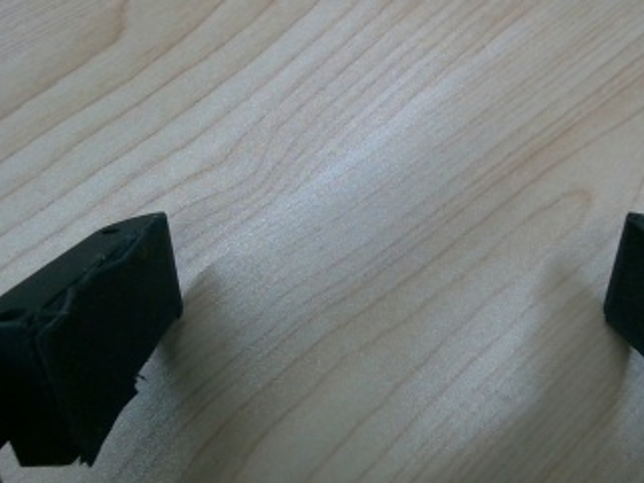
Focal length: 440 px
- the spot at pixel (363,87) depth: 12.0 centimetres
- the spot at pixel (484,43) depth (from camera): 12.4 centimetres
- camera range to the spot at pixel (486,220): 10.3 centimetres
- distance camera to the spot at pixel (246,280): 10.3 centimetres
